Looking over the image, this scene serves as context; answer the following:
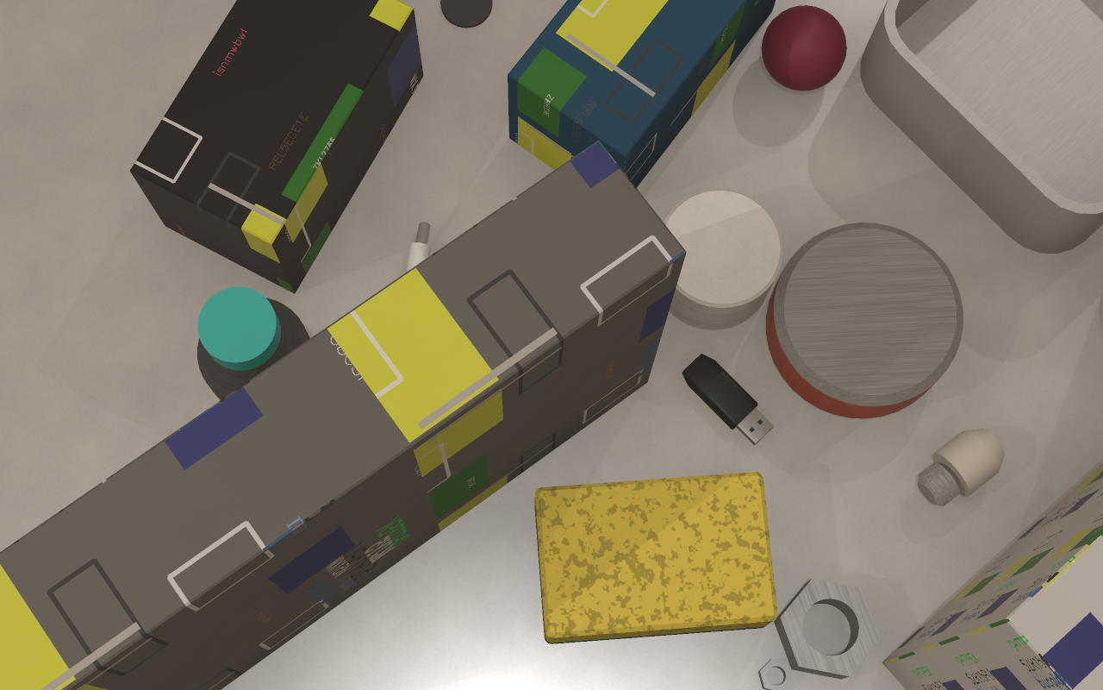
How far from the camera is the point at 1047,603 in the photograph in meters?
0.571

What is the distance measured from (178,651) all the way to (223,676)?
11.2 centimetres

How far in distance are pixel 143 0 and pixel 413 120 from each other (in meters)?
0.145

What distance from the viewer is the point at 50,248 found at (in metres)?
0.809

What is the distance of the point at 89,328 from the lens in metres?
0.800

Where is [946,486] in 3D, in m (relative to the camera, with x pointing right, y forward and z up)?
(0.175, 0.767, -0.063)

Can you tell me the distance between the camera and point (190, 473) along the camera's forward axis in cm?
58.0

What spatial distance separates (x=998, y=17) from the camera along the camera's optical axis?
842 millimetres

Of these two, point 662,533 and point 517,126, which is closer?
point 662,533

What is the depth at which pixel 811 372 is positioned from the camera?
0.764 meters

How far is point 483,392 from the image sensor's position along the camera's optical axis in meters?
0.589

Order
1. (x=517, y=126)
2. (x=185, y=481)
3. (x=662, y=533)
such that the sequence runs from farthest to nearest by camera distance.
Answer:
(x=517, y=126) > (x=662, y=533) > (x=185, y=481)

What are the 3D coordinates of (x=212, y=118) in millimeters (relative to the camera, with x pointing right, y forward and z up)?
(-145, 744, 97)

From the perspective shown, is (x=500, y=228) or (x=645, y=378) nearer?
(x=500, y=228)

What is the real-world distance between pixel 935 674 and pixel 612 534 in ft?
0.478

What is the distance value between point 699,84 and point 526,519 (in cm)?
21.3

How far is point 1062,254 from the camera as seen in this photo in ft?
2.675
